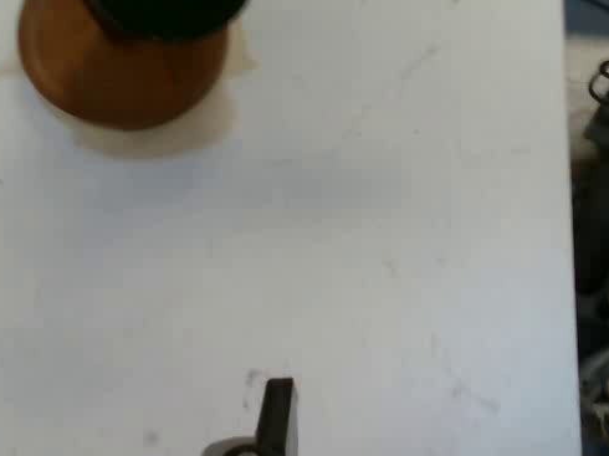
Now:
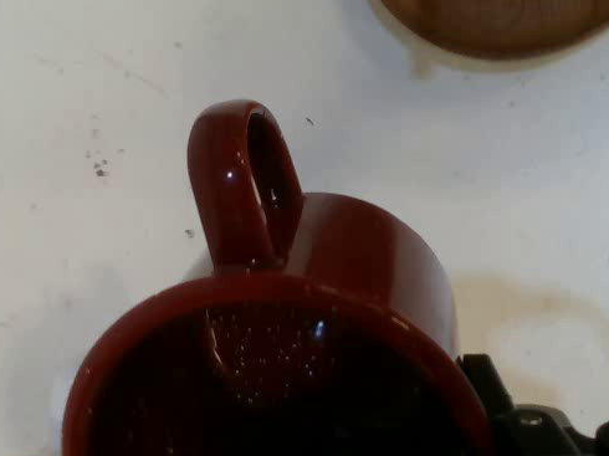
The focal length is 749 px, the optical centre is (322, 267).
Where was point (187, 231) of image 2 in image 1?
out of view
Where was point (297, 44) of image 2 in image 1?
out of view
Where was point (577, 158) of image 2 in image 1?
[185, 184]
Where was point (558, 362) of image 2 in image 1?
[182, 328]
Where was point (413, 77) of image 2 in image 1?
[71, 142]
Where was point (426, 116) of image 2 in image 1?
[81, 166]
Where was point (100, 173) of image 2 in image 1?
out of view
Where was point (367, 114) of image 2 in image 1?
[38, 170]
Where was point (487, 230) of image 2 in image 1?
[127, 240]
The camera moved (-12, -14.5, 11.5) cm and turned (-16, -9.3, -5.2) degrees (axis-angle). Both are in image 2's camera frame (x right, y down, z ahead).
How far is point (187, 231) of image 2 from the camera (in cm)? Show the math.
Match in image 1: out of view, so can't triangulate
Depth ≈ 40.6 cm
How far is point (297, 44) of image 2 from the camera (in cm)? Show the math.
Match in image 1: out of view, so can't triangulate
Depth ≈ 39.3 cm
